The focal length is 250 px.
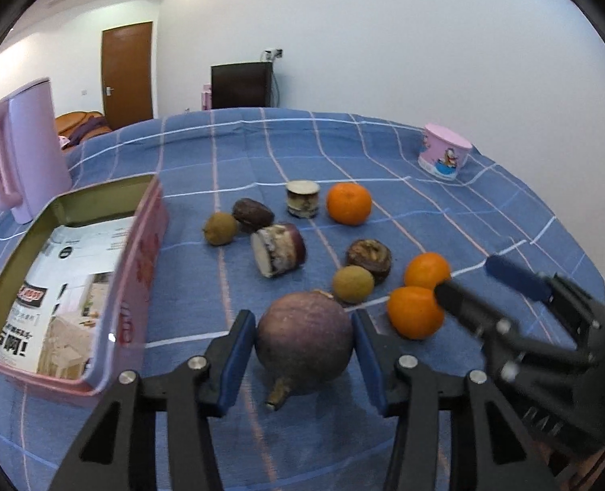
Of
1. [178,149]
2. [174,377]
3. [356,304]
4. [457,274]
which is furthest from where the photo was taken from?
[178,149]

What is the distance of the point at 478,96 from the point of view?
70.7 cm

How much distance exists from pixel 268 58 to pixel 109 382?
186.7 cm

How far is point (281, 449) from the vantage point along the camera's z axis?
0.088m

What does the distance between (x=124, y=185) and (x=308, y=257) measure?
0.631 feet

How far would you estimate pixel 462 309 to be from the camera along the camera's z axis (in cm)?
10.1

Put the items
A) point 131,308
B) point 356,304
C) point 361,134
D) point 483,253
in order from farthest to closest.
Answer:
point 361,134, point 483,253, point 356,304, point 131,308

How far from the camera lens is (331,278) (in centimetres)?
18.0

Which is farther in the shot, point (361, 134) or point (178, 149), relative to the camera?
point (361, 134)

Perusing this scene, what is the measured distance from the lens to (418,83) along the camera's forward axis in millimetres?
874

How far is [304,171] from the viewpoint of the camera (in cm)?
32.5

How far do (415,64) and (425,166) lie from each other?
867 mm

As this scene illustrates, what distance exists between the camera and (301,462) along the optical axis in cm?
8.3

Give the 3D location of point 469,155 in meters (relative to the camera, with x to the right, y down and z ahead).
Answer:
(0.372, -0.206, 0.429)

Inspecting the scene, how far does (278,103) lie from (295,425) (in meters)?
1.791

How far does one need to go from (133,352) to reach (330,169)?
323 millimetres

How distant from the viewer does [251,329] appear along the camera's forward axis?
0.342 ft

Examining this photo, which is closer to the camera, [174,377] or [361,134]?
[174,377]

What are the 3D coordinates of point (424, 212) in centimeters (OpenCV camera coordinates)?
(14.8, -4.2, 27.0)

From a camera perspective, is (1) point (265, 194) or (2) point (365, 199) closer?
(2) point (365, 199)

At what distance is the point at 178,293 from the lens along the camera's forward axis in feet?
0.505

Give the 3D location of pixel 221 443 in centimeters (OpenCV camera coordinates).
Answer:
(-4.0, 9.6, 8.6)

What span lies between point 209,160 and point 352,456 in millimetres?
374
